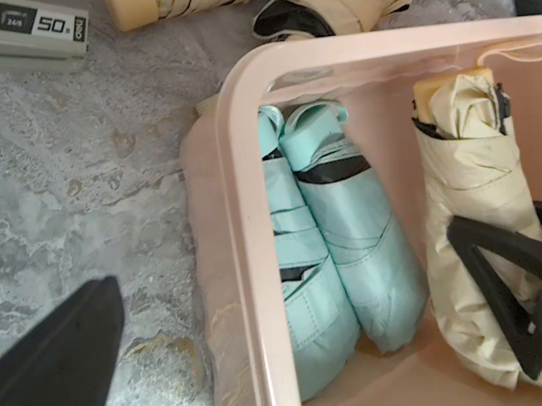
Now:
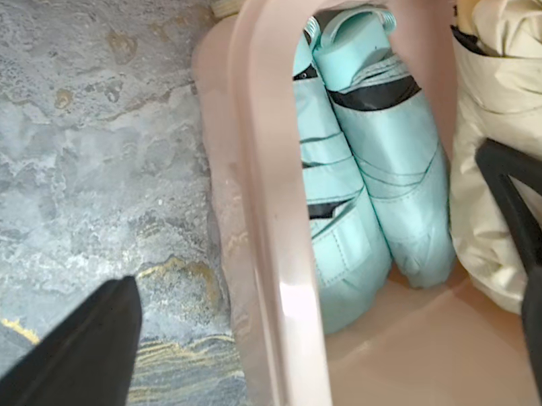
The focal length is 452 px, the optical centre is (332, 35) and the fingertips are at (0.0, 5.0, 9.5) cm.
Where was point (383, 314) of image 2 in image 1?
[354, 381]
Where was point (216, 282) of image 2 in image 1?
[200, 358]
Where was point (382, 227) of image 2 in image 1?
[347, 291]
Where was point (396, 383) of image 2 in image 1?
out of view
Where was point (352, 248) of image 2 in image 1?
[321, 309]
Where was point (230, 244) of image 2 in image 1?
[215, 317]
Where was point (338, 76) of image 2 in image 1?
[300, 156]
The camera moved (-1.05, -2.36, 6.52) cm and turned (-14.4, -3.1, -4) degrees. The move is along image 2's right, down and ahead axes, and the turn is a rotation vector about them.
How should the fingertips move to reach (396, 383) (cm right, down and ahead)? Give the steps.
In image 1: out of view, so can't triangulate
Depth by eye ≈ 22.9 cm
Right of the camera ≈ 3.3 cm
Down from the camera ≈ 16.5 cm
Offset = (right, down, depth) - fingertips = (3.3, 16.5, 22.9) - (0.0, 5.0, 9.5) = (3.3, 11.5, 13.4) cm
Would closing now pinch that exact spot? no
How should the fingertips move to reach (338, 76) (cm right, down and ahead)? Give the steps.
In image 1: (300, 156)
Lens distortion: small, but non-square pixels can throw off triangulation
Depth by eye ≈ 24.2 cm
Right of the camera ≈ 0.3 cm
Down from the camera ≈ 2.0 cm
Offset = (right, down, depth) - fingertips = (0.3, 2.0, 24.2) - (0.0, 5.0, 9.5) = (0.3, -3.0, 14.7) cm
Would closing now pinch that exact spot? no
